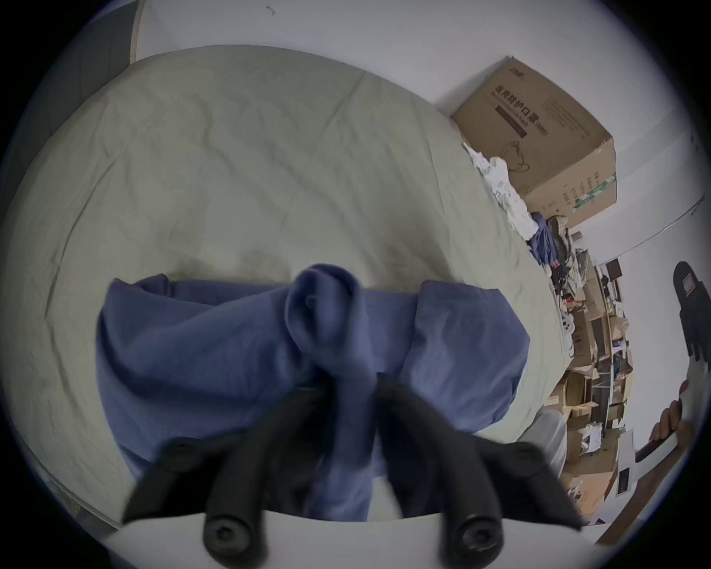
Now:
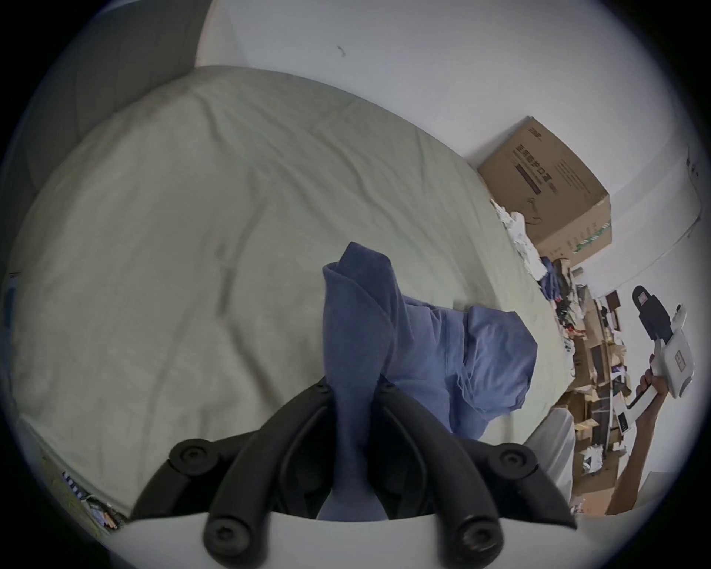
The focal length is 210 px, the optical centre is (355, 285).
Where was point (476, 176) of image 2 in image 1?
[447, 123]
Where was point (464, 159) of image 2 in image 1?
[434, 106]
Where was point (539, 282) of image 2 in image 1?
[528, 243]
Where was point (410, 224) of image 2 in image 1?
[266, 159]
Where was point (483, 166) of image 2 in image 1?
[457, 112]
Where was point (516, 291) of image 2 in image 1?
[488, 252]
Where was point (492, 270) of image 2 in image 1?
[441, 220]
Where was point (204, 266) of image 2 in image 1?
out of view
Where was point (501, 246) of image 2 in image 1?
[469, 192]
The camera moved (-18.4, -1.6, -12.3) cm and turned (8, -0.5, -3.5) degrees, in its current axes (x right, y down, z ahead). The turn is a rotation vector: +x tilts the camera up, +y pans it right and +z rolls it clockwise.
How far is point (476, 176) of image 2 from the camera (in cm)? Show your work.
Same point in image 1: (447, 123)
Lens distortion: too large to triangulate
Estimated depth ≈ 84.8 cm
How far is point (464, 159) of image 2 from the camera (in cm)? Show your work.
Same point in image 1: (434, 106)
Lens distortion: too large to triangulate
Estimated depth ≈ 92.3 cm
